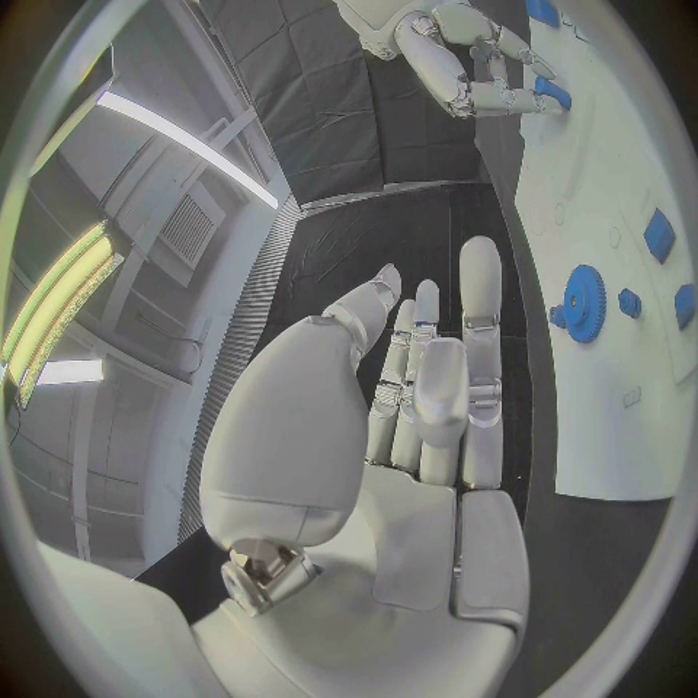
As for the surface at <231, 293> and the surface at <378, 173>, the farther away is the surface at <231, 293>.
As for the surface at <508, 275> and the surface at <339, 183>, the farther away is the surface at <339, 183>.
As for the surface at <256, 242> and the surface at <271, 316>, the farther away is the surface at <256, 242>.
